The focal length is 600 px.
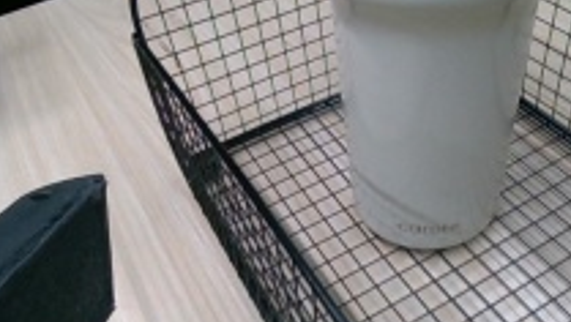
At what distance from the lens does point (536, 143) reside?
13.69 inches

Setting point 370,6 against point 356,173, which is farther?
point 356,173

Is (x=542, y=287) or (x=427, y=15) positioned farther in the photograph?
(x=542, y=287)

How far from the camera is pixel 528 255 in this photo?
0.953ft

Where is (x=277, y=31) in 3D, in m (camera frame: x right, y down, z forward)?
(-0.006, -0.106, 0.483)

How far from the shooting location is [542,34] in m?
0.43

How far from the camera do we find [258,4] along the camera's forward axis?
20.56 inches

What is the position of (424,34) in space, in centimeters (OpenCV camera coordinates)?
(4.9, -4.5, 20.6)

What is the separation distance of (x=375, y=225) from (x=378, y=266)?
21 millimetres

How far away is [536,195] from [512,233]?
1.25 inches

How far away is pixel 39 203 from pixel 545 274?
25.9 cm

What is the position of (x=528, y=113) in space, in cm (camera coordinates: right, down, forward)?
(15.2, -3.0, 36.5)

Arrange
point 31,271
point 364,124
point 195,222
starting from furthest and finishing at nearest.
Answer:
point 195,222 → point 364,124 → point 31,271

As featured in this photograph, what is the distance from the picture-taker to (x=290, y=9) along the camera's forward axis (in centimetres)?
50.7

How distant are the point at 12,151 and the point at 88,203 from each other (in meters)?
0.36

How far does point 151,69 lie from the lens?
30.3 centimetres

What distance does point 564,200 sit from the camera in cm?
31.3

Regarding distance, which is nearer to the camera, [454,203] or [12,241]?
[12,241]

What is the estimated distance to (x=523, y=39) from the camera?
0.22 m

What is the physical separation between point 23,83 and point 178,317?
0.28m

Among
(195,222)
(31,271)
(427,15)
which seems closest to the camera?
(31,271)

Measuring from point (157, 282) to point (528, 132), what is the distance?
0.23m

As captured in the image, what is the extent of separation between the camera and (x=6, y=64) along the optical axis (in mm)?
503
